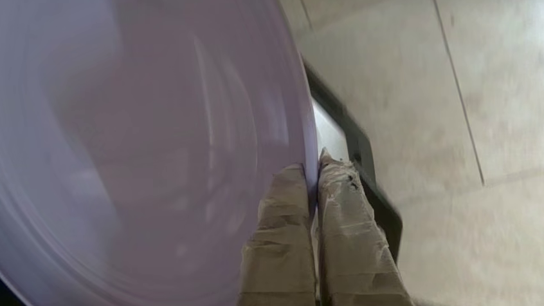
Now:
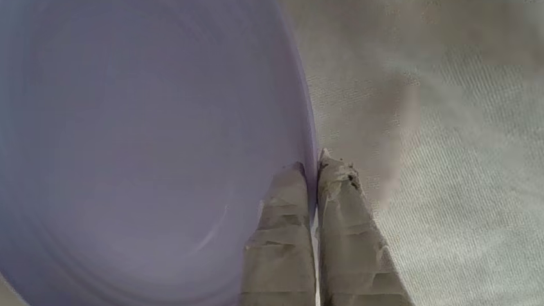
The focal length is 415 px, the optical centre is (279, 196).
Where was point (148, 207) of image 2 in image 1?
out of view
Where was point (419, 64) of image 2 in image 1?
out of view
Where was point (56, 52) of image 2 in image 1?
out of view
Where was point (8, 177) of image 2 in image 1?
out of view
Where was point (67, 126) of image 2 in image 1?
out of view
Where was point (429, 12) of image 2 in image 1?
out of view
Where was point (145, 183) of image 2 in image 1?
out of view
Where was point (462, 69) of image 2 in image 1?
out of view
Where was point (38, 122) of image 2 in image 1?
out of view
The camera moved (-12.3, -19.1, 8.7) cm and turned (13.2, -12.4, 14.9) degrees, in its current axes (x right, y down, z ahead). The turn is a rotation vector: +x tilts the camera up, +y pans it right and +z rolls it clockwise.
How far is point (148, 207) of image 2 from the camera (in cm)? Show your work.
In image 1: out of view, so can't triangulate
Depth ≈ 19.9 cm
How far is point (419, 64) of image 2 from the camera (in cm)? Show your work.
In image 1: out of view, so can't triangulate
Depth ≈ 11.4 cm
